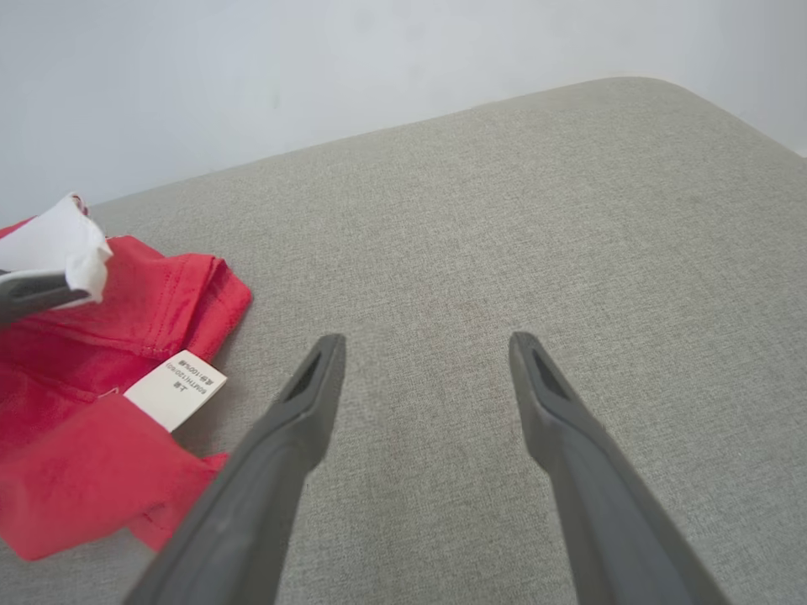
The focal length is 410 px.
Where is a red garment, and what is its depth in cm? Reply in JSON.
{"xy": [55, 459], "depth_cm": 14.2}
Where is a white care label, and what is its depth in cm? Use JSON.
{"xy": [174, 389], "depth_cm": 17.3}
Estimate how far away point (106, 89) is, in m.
0.452
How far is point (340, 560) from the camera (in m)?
0.158
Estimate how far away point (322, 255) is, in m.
0.261
